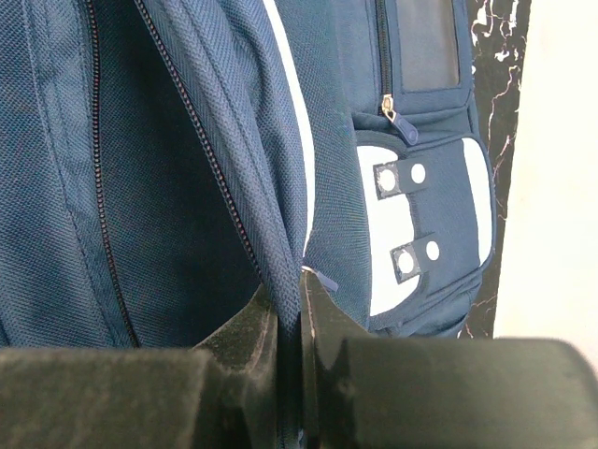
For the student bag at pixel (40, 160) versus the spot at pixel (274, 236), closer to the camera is the spot at pixel (274, 236).
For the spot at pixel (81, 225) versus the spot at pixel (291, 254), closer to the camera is the spot at pixel (291, 254).
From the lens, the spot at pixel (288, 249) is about 11 centimetres away.
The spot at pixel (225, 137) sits 10 centimetres from the camera.
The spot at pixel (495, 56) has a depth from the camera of 46 centimetres.
